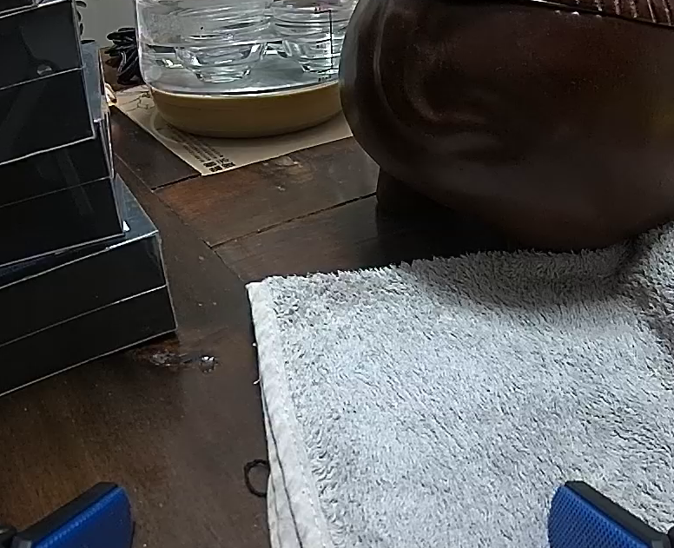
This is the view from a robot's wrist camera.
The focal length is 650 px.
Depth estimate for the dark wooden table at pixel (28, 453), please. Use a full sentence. Relative to the camera, the dark wooden table at pixel (28, 453) sits at a depth of 17.2 centimetres.
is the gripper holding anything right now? no, nothing between its jaws
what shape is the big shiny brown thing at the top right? it's rounded and bulging, with smooth curved sides.
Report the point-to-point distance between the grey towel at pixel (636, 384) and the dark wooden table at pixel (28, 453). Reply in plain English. Straight-line distance, the grey towel at pixel (636, 384) to the dark wooden table at pixel (28, 453): 18.6 centimetres.
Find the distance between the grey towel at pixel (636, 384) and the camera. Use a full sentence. The camera is separated from the grey towel at pixel (636, 384) by 18.5 centimetres.
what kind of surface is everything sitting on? it's all on a dark brown wooden surface.
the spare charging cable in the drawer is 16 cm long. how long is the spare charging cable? the spare charging cable is 16 cm long.
